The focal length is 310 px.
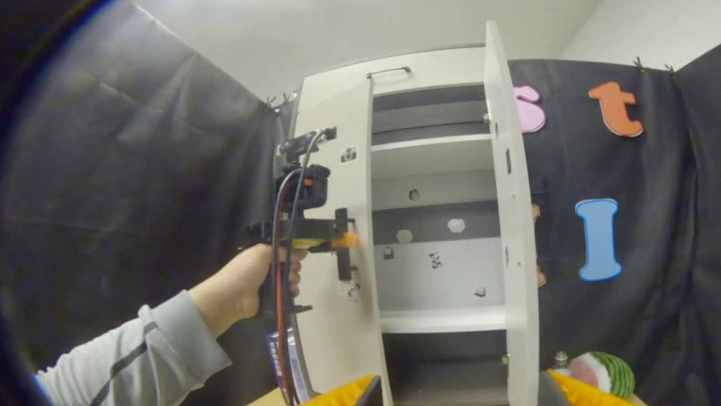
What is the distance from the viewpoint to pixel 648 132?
734 millimetres

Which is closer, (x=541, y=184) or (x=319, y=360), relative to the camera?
(x=319, y=360)

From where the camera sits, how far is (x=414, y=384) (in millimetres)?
712

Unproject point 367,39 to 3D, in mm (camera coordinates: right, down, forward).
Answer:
(-79, -1710, 2435)

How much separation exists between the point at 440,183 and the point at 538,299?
1.843ft

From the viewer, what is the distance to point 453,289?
874 millimetres

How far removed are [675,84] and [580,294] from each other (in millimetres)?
1161

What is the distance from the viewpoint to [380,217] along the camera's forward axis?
100.1 centimetres

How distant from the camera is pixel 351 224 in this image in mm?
597

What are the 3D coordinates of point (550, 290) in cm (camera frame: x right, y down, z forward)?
(62.6, 32.5, 82.4)

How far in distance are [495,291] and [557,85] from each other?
960 mm

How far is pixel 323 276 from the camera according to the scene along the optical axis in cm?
62.7

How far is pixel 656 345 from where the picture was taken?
59.1cm

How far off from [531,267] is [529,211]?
0.265 feet

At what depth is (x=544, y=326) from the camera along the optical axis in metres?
0.81

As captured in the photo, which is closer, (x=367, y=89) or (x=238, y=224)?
(x=367, y=89)

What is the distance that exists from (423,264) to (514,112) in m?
0.67

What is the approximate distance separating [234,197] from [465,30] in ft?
8.02

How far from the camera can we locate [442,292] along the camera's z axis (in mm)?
885

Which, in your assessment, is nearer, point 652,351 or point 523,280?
point 523,280

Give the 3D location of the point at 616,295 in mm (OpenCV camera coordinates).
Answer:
(857, 335, 706)
